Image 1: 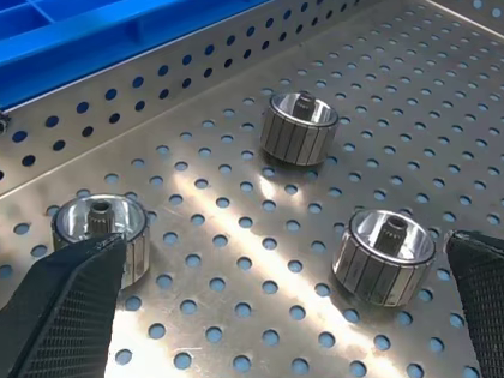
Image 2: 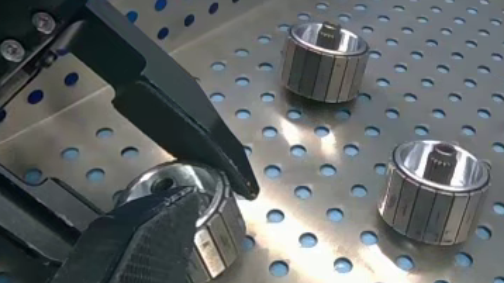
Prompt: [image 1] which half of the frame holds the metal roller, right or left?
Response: right

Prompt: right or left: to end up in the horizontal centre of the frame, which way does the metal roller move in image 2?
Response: left

